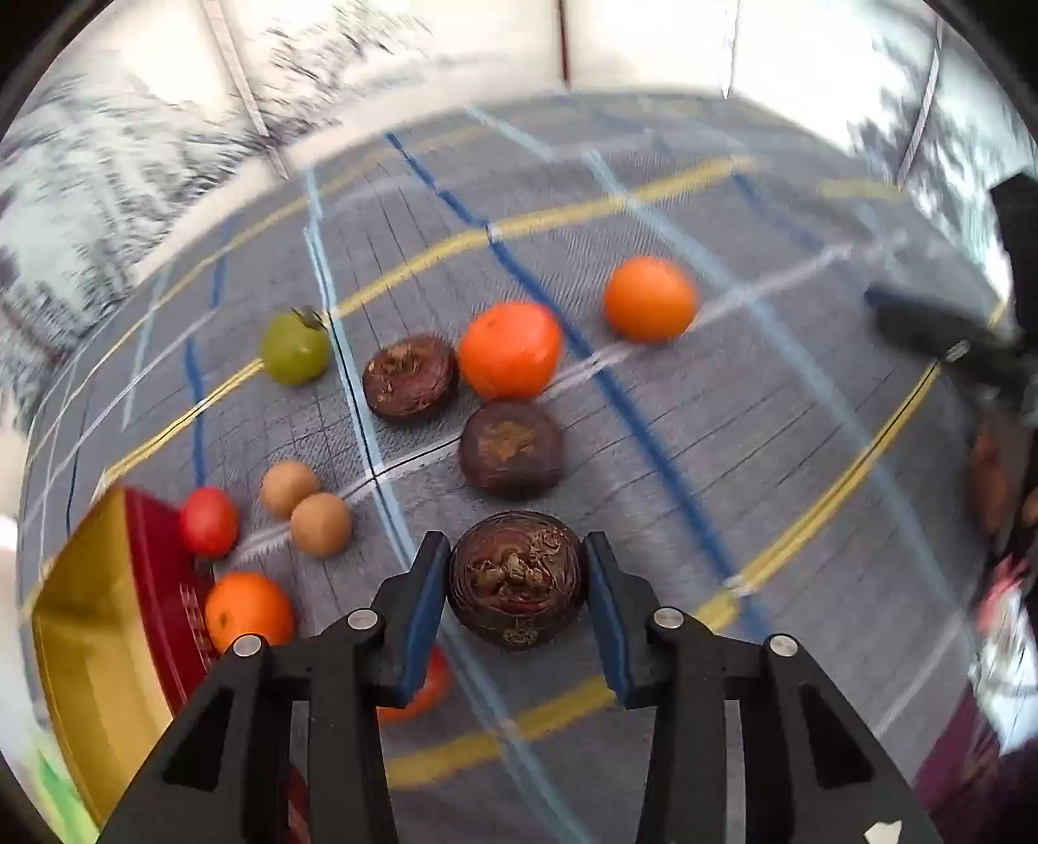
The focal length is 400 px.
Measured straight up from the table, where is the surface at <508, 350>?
31 mm.
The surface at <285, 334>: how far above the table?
29 mm.
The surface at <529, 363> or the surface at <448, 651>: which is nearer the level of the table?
The surface at <448, 651>.
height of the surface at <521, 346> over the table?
31 mm.
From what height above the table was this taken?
139 mm.
